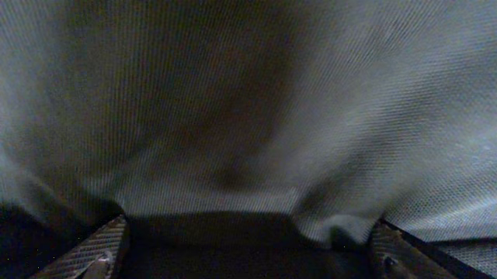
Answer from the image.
1. From the fingertips, how would one move along the gripper's axes to arrive at the garment at (230,118) in inches? Count left and down and forward as positive.
[+0.2, -1.7, +0.0]
